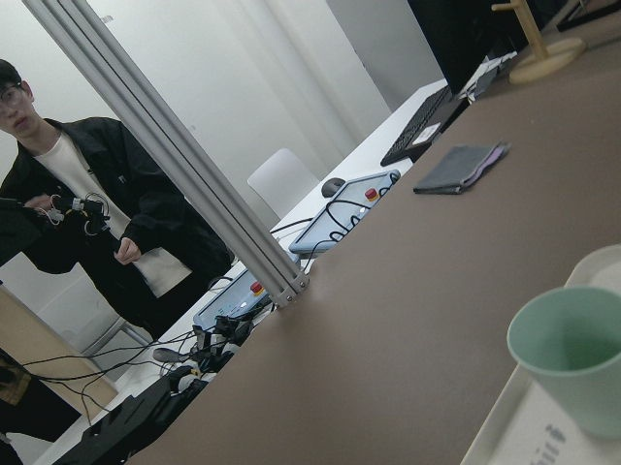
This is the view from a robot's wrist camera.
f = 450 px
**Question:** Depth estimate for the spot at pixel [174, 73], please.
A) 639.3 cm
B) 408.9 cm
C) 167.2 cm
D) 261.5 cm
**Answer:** D)

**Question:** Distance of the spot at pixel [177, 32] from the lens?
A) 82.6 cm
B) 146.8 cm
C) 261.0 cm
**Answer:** C)

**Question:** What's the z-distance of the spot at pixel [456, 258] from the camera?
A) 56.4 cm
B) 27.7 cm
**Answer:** A)

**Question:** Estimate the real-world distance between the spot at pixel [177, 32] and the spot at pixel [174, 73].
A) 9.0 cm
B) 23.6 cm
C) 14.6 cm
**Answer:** B)

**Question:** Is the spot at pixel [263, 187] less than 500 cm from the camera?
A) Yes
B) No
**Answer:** A)

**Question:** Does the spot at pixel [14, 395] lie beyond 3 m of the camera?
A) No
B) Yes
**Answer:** A)

